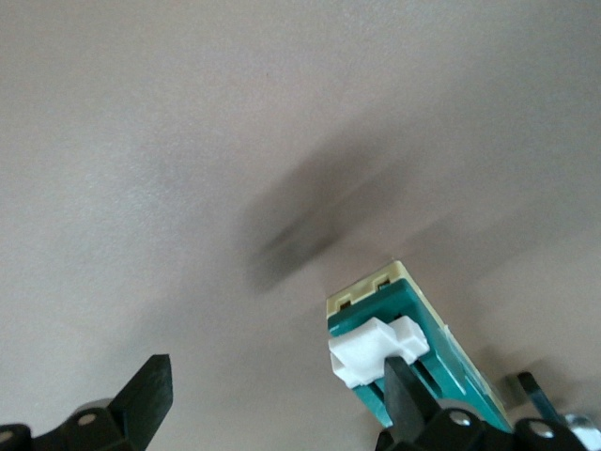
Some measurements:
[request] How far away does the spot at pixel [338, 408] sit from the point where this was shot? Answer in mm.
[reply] 225mm.
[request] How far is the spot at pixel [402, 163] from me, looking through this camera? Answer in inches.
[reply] 6.4in.
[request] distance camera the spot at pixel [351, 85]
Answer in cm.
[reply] 15.1cm.
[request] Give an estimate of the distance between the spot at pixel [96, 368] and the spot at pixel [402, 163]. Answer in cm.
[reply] 22.5cm.
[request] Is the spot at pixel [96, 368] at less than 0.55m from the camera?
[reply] Yes.
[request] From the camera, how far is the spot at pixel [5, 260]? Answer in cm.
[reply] 20.4cm.
